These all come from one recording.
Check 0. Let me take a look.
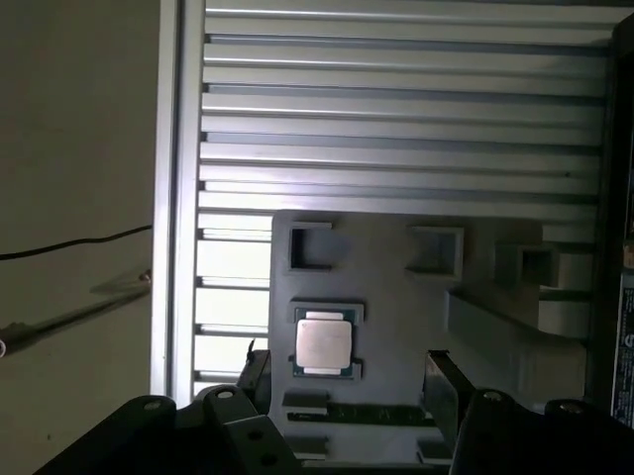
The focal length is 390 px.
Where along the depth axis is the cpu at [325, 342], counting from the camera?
30.1 centimetres or so.

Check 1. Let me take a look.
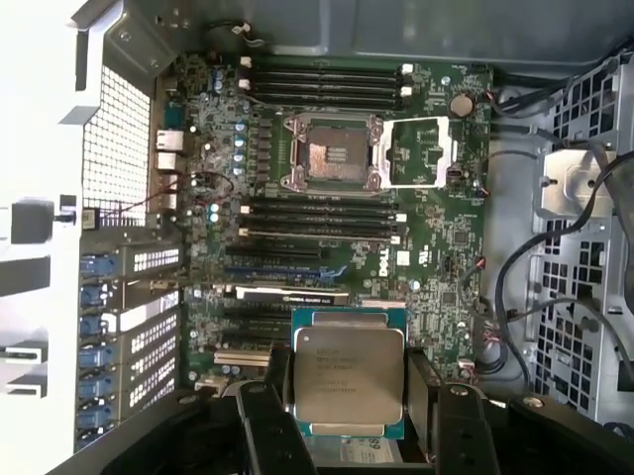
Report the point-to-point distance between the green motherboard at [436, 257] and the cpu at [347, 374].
Around 24.7 centimetres.

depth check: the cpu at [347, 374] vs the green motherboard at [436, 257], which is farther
The green motherboard is further.

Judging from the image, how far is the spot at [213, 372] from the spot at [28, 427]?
roughly 22.0 centimetres

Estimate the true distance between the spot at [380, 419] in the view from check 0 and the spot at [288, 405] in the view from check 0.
About 7.3 centimetres.

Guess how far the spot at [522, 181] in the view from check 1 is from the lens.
Close to 38.5 centimetres.

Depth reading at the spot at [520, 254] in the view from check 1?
I'd say 37.4 centimetres.

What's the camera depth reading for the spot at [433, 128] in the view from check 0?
It's roughly 31.5 centimetres from the lens.

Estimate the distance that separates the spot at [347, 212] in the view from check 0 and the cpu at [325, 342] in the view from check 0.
approx 10.4 centimetres

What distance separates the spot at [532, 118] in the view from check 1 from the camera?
I'd say 38.4 centimetres.

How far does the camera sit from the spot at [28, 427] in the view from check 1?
Estimated at 41.3 centimetres.

